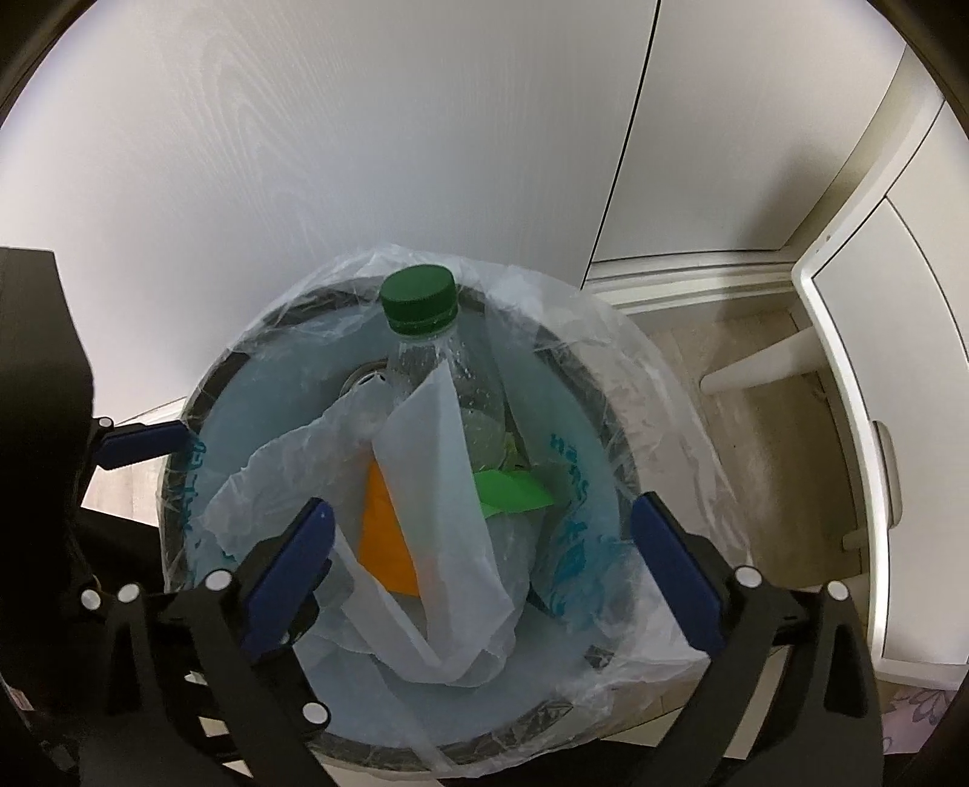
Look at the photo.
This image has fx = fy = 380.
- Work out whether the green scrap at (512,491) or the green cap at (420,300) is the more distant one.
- The green scrap
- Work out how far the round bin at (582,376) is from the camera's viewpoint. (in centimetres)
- About 14.2 cm
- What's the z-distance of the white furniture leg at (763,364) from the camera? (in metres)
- About 0.334 m
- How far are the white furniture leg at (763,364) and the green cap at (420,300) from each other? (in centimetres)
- About 39.8 cm
